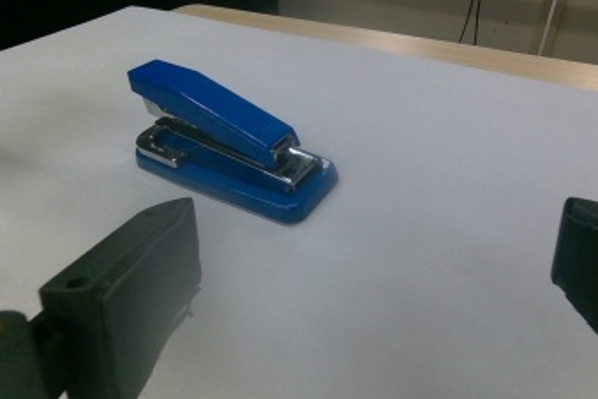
From where this photo was taken, how far away is the blue stapler, in mm? Format: JSON -> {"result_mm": 222}
Looking at the blue stapler, how wide is it, in mm? Format: JSON -> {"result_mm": 56}
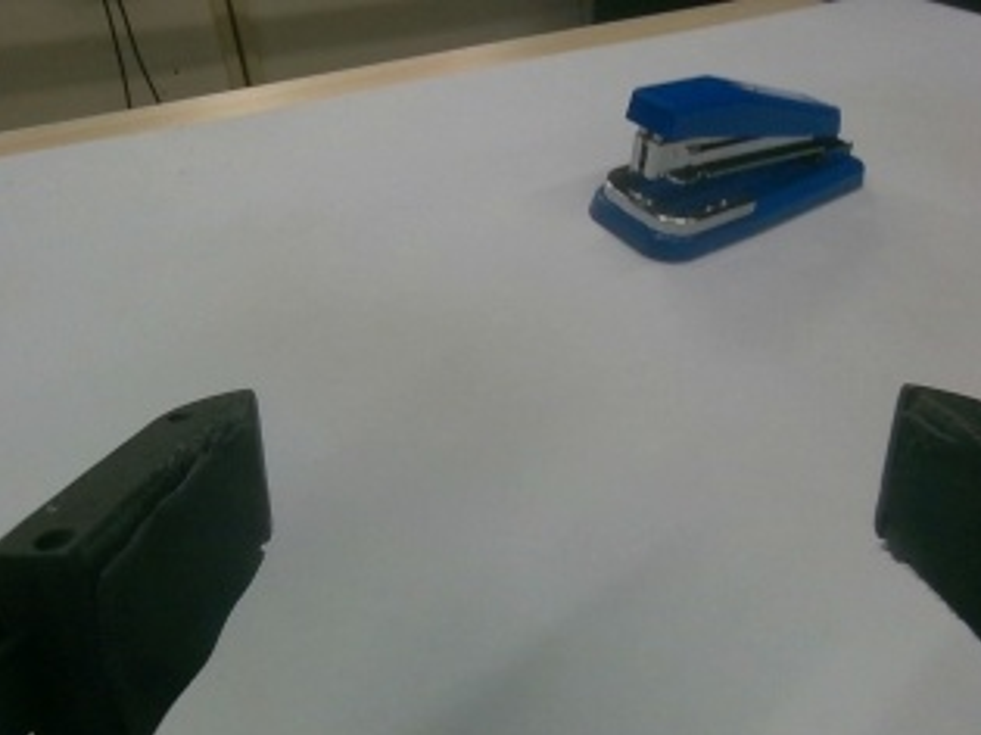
From where this photo was taken, how far away is the blue stapler, in mm? Format: JSON -> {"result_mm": 286}
